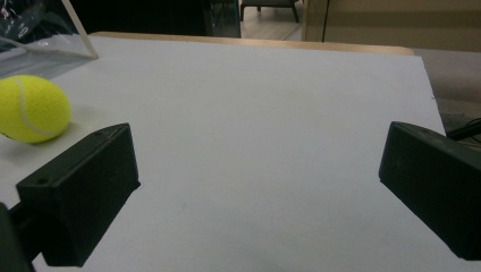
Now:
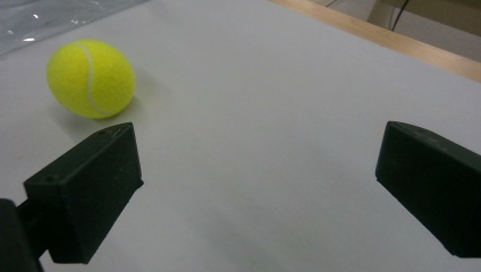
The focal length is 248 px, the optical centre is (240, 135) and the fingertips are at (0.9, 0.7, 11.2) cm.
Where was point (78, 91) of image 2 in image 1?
[12, 112]
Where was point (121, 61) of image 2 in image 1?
[52, 86]
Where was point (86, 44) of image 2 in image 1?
[17, 77]
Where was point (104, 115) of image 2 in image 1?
[42, 134]
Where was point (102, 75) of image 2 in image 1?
[33, 96]
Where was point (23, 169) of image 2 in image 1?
out of view
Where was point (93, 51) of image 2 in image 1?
[24, 79]
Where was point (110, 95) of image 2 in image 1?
[43, 113]
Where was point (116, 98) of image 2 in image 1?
[50, 115]
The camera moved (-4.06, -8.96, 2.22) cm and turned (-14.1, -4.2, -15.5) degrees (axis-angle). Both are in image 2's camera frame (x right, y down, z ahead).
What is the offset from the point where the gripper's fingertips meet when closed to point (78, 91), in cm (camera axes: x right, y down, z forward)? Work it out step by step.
In image 1: (12, 112)
Lens distortion: small
Without the rotation = (12, 112) rotated by (14.1, 4.2, 15.5) degrees = (49, -9)
Disparity in y = -9 - 91 = -100 px
Pixels from centre = -9 - 135 = -144 px
Depth = (focal length * move down - pixels from centre * move ahead) / disparity = (248 * (-8.96) - (-144) * 2.22) / (-100) = (-2222.08 - (-319.68)) / (-100) = -1902.4 / (-100) = 19.0 cm
Right of the camera ≈ -12.5 cm
Down from the camera ≈ -3.5 cm
Offset = (right, down, depth) - fingertips = (-12.5, -3.5, 19.0) - (0.9, 0.7, 11.2) = (-13.4, -4.2, 7.8) cm
Would the fingertips close on that exact spot? no
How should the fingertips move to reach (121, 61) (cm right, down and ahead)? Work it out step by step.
In image 1: (52, 86)
Lens distortion: small
Without the rotation = (52, 86) rotated by (14.1, 4.2, 15.5) degrees = (90, -28)
Disparity in y = -28 - 61 = -89 px
Pixels from centre = -28 - 135 = -163 px
Depth = (focal length * move down - pixels from centre * move ahead) / disparity = (248 * (-8.96) - (-163) * 2.22) / (-89) = (-2222.08 - (-361.86)) / (-89) = -1860.22 / (-89) = 20.9 cm
Right of the camera = (x - centre x) * depth / focal length = (121 - 240) * 20.9 / 248 = -10.0 cm
Down from the camera = (y - centre y) * depth / focal length = (61 - 135) * 20.9 / 248 = -6.2 cm
Offset = (right, down, depth) - fingertips = (-10.0, -6.2, 20.9) - (0.9, 0.7, 11.2) = (-10.9, -6.9, 9.7) cm
Would the fingertips close on that exact spot? no
